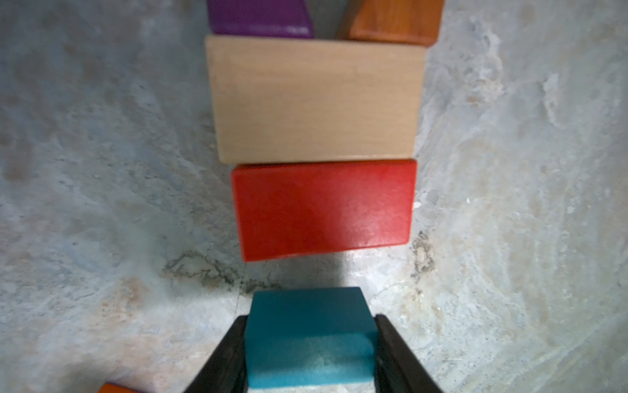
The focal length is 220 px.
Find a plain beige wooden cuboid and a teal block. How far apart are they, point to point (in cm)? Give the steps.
Plain beige wooden cuboid: at (310, 100), depth ≈ 6.0 cm
Teal block: at (310, 334), depth ≈ 8.0 cm
Offset in the image plane ≈ 7.1 cm
Depth offset = 8.0 - 6.0 = 2.0 cm
Straight-line distance = sqrt(offset in the image plane^2 + depth offset^2) = sqrt(7.1^2 + 2.0^2) = 7.4 cm
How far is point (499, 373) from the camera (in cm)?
16.2
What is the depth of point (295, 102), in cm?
6.0
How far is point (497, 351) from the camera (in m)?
0.154
